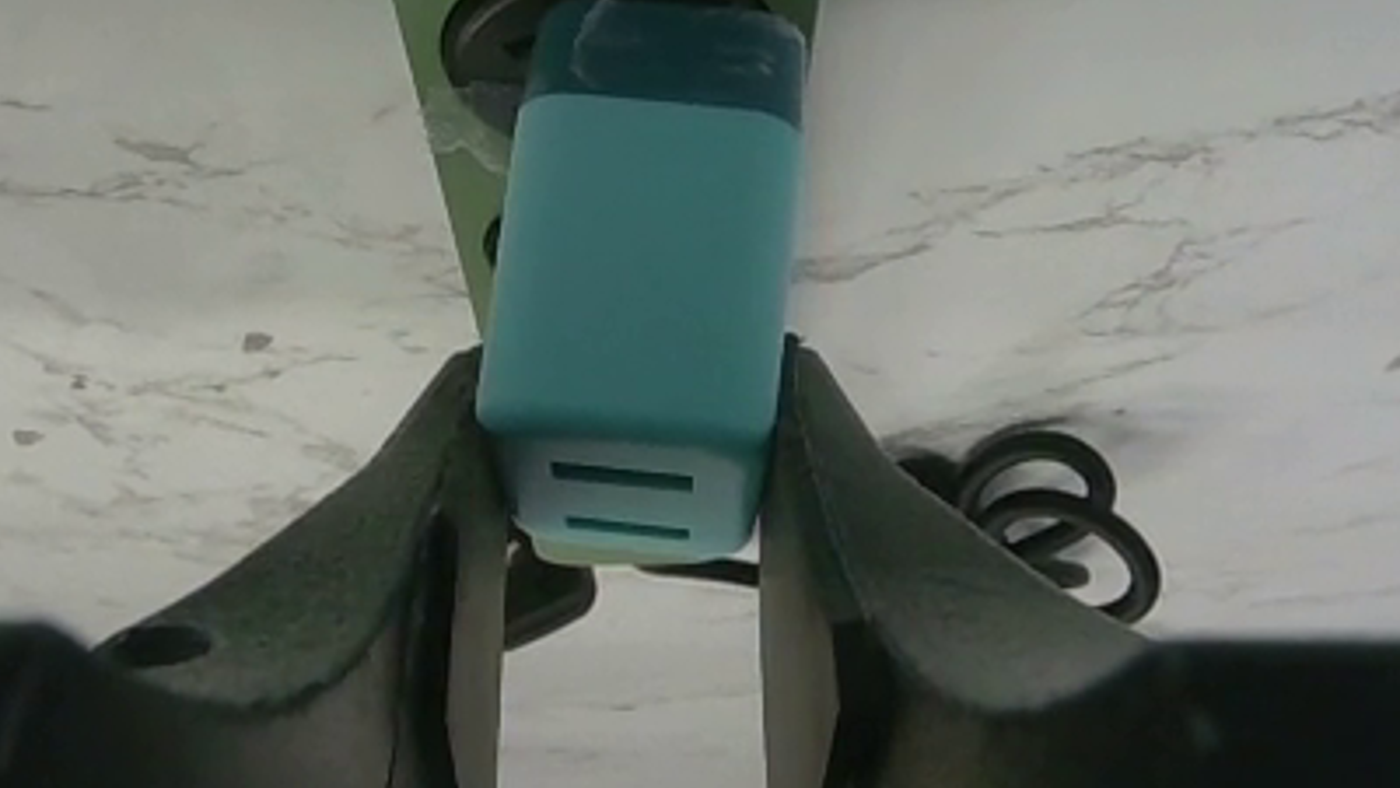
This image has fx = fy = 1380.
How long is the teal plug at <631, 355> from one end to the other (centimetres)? About 5.5 centimetres, I think.
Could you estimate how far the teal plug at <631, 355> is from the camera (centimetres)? The depth is 11.7 centimetres.
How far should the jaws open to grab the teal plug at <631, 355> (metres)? About 0.025 metres.
